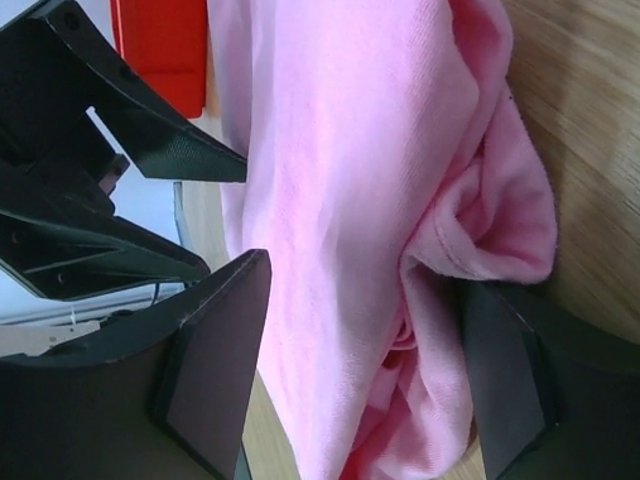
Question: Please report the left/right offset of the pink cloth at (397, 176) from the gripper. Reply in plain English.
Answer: 0.9 centimetres to the right, roughly.

